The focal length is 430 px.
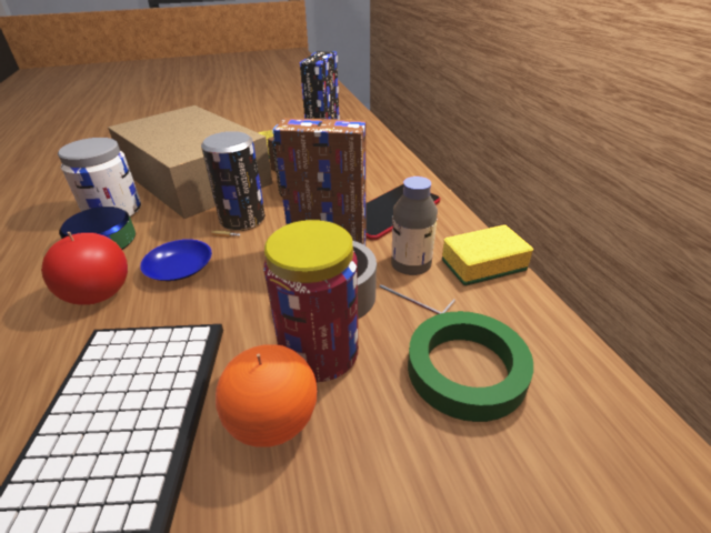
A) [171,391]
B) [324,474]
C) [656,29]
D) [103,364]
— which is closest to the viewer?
[324,474]

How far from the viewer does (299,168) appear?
1.557 feet

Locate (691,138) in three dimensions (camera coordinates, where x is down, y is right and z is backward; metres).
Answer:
(-0.170, 0.444, -0.573)

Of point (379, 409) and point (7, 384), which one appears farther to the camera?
point (7, 384)

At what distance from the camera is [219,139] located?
56.1cm

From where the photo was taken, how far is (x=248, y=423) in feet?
1.020

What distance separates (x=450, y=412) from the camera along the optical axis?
0.368 metres

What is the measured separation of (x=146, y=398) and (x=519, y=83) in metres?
0.875

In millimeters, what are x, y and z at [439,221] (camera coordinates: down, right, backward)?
(-65, 121, -623)

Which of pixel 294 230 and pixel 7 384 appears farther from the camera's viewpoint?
pixel 7 384

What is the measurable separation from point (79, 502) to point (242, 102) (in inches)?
38.45

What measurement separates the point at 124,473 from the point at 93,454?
36mm

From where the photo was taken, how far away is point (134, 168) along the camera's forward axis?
2.332 feet

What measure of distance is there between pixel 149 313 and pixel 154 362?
0.313 feet

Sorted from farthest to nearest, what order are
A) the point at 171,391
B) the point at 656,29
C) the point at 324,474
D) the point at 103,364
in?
the point at 656,29 > the point at 103,364 > the point at 171,391 > the point at 324,474

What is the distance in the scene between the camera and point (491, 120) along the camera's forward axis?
39.54 inches

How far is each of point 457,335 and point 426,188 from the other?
160 mm

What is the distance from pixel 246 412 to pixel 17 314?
0.347 m

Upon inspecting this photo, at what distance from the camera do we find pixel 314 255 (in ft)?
1.091

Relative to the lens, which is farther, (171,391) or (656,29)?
(656,29)

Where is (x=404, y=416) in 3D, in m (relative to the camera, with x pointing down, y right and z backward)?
(0.129, 0.042, -0.372)

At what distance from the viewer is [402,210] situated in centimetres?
48.4

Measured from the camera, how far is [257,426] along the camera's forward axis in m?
0.312
